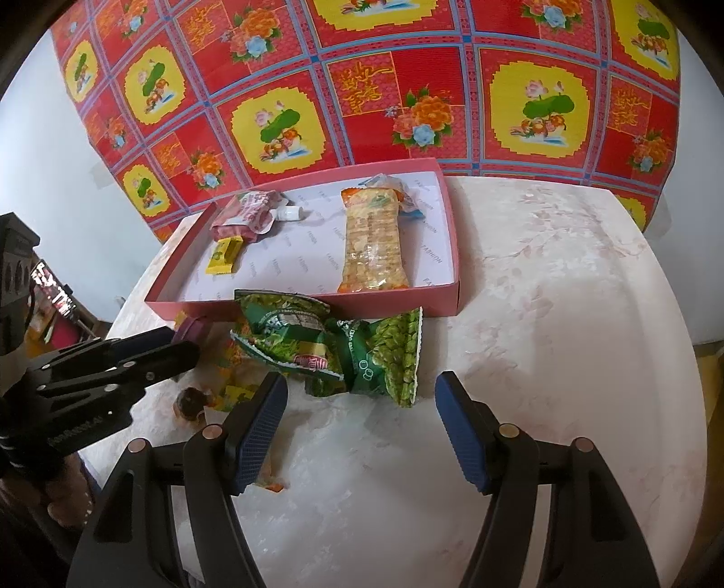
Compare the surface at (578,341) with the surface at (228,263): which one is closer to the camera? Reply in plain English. The surface at (578,341) is in front.
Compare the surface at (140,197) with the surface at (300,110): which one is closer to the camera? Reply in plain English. The surface at (300,110) is in front.
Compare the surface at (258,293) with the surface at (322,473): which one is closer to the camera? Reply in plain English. The surface at (322,473) is in front.
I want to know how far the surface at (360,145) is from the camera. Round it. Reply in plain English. That's 0.27 meters.
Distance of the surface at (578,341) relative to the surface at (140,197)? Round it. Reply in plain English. Roughly 0.63 meters in a straight line.
